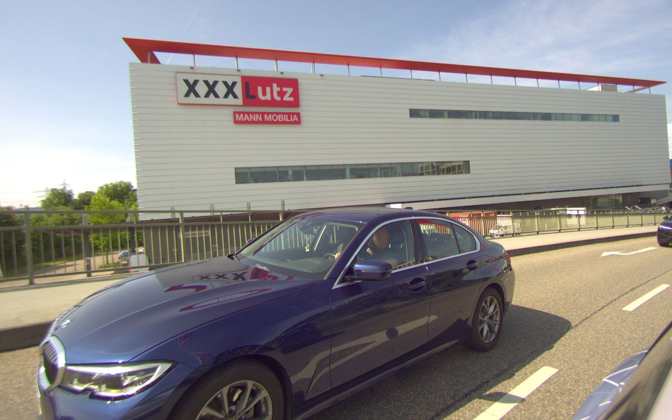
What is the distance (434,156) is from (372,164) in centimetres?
1227

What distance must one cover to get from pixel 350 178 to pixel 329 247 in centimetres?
5500

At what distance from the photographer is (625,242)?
48.2 feet

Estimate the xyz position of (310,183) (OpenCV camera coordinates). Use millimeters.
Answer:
(-4178, -4168, 56665)

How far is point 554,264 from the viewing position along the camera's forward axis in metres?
9.15

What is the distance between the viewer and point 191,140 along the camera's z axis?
50.8m

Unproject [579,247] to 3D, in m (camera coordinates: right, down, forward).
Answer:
(8.86, 1.30, 12.96)

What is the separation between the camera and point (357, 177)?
195 ft

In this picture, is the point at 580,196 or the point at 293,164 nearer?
the point at 293,164

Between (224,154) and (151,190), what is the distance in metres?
11.2

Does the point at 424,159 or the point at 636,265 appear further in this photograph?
the point at 424,159

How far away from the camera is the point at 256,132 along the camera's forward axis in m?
53.9

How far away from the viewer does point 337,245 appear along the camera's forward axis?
14.2ft

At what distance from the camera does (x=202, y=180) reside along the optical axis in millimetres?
51220

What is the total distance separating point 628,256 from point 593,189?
244ft

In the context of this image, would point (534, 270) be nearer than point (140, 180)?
Yes

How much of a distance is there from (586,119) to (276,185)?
70.1m

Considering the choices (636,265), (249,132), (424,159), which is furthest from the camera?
(424,159)

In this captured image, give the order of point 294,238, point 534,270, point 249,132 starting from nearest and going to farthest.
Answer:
point 294,238, point 534,270, point 249,132

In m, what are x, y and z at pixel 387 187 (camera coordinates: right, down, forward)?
(8.87, -3.75, 61.30)

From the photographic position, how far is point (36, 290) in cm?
3683

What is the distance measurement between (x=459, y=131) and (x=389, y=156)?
52.3 feet

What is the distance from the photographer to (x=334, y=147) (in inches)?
2287
